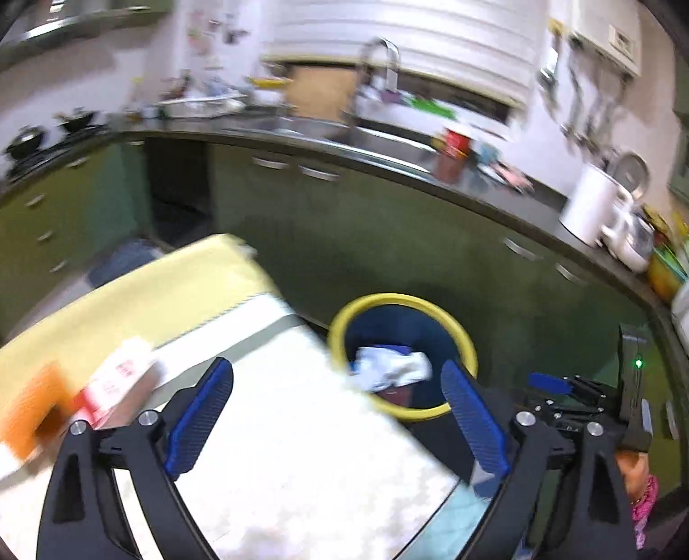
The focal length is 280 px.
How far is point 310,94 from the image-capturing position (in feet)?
3.73

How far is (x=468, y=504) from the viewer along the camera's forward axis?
0.644 feet

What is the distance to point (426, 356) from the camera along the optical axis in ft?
1.70

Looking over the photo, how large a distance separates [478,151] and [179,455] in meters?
1.25

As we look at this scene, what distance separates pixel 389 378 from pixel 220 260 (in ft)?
1.06

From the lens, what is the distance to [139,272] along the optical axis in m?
0.34

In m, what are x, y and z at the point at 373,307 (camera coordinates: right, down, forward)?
(0.050, 0.048, 0.484)

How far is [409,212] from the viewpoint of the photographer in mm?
743

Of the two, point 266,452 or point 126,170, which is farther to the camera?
point 126,170

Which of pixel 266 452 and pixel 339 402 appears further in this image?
pixel 339 402

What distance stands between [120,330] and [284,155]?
2.315 feet

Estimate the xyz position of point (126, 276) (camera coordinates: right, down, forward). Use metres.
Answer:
(-0.327, -0.008, 0.326)

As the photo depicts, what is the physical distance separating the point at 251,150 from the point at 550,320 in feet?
3.73

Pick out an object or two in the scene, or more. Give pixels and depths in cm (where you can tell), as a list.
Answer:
- crumpled white tissue (391, 364): 42.4 cm
- red-and-white carton (117, 381): 20.4 cm
- orange bristle mat (31, 411)
- zigzag-patterned cloth (293, 465): 21.9 cm

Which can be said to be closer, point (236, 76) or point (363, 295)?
point (363, 295)

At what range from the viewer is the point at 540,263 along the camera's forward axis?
2.096 feet

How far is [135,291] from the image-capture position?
322 mm

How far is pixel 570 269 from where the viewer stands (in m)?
0.60
